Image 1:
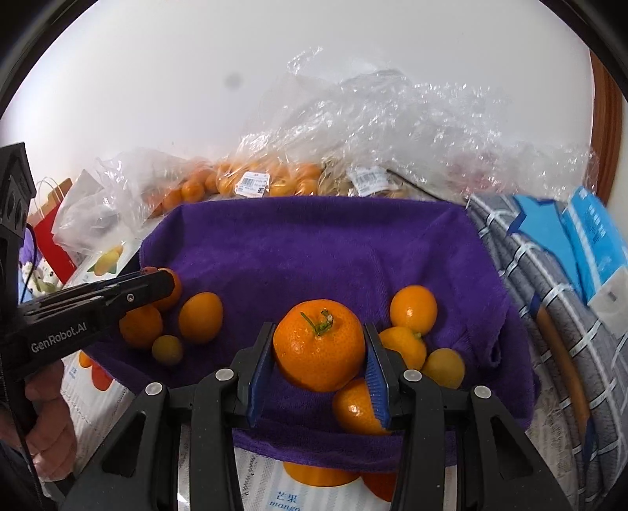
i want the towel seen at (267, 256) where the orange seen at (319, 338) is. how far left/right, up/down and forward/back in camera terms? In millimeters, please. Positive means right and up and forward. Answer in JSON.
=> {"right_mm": 49, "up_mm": -39, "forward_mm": -133}
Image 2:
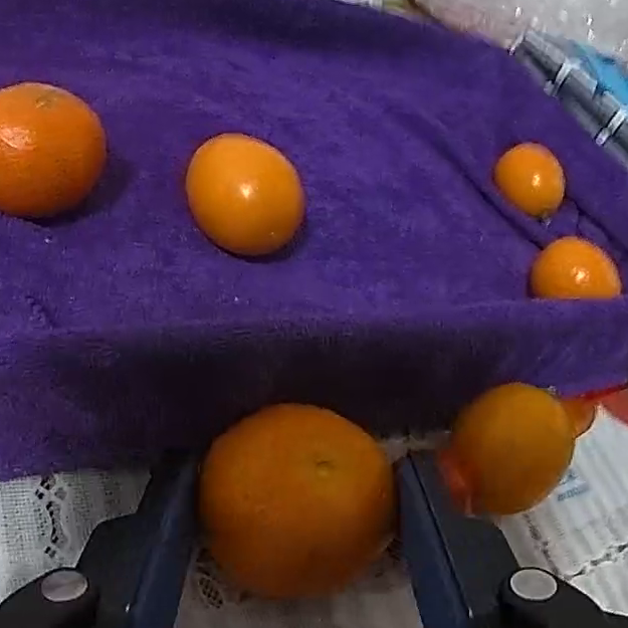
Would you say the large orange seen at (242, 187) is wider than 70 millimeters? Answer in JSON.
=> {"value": false}
